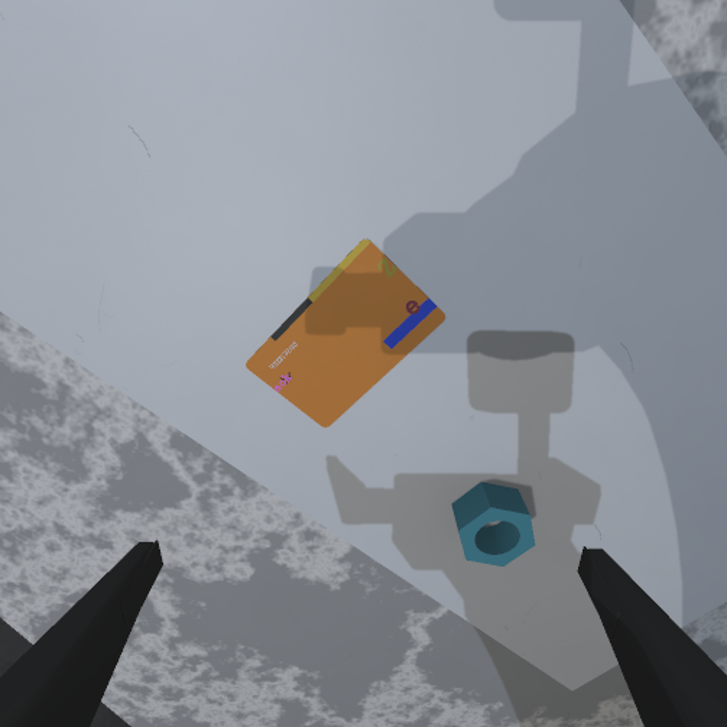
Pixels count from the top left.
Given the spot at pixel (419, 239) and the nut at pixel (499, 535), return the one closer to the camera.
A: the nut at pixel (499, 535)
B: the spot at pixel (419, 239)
B
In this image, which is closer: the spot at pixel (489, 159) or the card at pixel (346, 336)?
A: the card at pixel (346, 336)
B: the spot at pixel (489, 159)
B
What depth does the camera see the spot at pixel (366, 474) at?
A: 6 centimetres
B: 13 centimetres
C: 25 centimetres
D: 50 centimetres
C
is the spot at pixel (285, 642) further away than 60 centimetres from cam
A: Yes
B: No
B
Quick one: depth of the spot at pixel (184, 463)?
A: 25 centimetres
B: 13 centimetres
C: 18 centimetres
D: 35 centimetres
A
